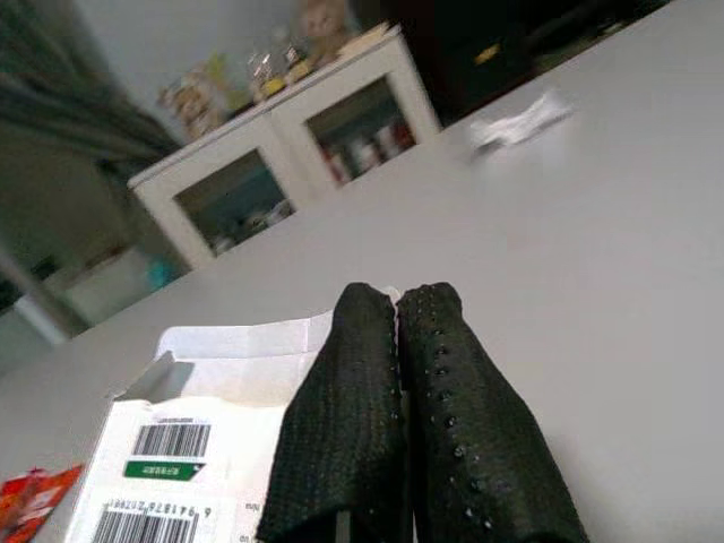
(1) If I'm looking through this camera, how far away is the white box @ (192, 453) in m?
Solution: 0.120 m
(2) If I'm looking through this camera, how far away is the spot at pixel (416, 294) in m?
Solution: 0.098 m
(3) If I'm looking through this camera, how far away is the spot at pixel (285, 436) in m?
Solution: 0.063 m
(4) If I'm looking through this camera, how far away is the spot at pixel (534, 425) in m?
Solution: 0.062 m
(5) If I'm looking through this camera, how far away is the spot at pixel (520, 154) in m?
Solution: 0.494 m
(6) If I'm looking through this camera, how far away is the spot at pixel (367, 80) in m?
Solution: 1.061 m
